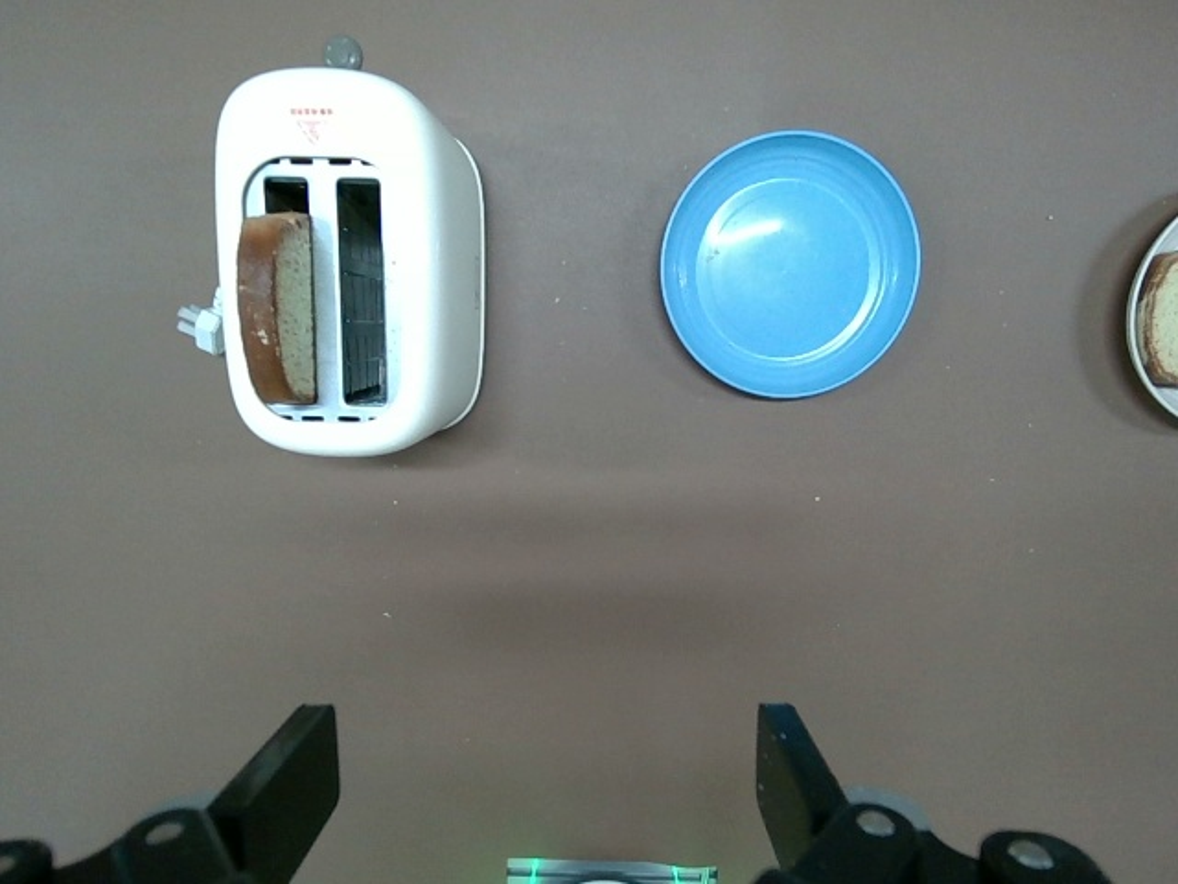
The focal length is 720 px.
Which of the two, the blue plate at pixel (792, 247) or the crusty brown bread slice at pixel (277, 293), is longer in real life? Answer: blue plate
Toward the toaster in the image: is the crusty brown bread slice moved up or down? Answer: up
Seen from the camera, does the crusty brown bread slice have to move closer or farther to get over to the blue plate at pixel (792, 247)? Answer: farther
